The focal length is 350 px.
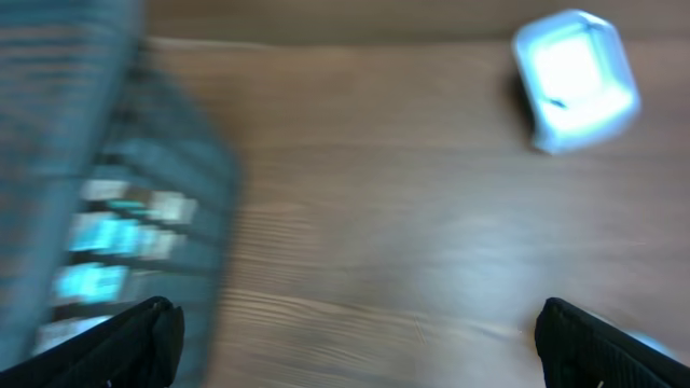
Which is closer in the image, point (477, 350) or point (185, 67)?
point (477, 350)

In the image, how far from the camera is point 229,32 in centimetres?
57.1

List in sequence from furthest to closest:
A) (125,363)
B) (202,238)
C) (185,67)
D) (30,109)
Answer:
(185,67) > (30,109) > (202,238) > (125,363)

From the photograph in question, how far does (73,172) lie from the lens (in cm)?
20.8

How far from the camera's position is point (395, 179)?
18.05 inches

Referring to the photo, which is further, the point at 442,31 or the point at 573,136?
the point at 442,31

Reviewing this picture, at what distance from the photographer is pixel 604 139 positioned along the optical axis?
0.419 metres

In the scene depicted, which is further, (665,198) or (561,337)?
(665,198)

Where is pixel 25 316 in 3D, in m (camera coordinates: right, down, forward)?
(-0.175, 0.066, 0.190)

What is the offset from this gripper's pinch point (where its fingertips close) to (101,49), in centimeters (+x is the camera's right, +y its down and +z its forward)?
(-15.7, -12.8, 12.9)

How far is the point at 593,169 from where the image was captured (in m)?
0.412

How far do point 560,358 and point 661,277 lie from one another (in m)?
0.403

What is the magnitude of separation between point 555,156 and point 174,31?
0.621 m

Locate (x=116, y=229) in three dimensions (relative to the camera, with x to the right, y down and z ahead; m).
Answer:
(-0.172, 0.026, 0.261)

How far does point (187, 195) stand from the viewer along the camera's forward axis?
1.141 feet

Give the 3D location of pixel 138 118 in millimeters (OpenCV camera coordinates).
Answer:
(-165, -61, 277)

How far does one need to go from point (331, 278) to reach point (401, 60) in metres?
0.324

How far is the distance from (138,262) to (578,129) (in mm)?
456

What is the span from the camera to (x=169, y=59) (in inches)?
23.70

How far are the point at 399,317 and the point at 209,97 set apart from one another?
0.438 metres

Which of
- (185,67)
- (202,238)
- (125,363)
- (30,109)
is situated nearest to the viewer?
(125,363)

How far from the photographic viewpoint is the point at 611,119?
37.9 centimetres

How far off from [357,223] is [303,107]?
19.7cm

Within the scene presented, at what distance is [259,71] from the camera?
0.556 metres

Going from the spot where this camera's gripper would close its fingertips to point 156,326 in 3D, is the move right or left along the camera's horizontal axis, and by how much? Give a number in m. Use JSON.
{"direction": "left", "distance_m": 0.046}

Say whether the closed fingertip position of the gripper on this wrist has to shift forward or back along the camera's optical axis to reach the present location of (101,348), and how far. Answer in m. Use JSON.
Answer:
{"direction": "back", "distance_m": 0.028}

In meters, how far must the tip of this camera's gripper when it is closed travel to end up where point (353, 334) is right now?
0.343
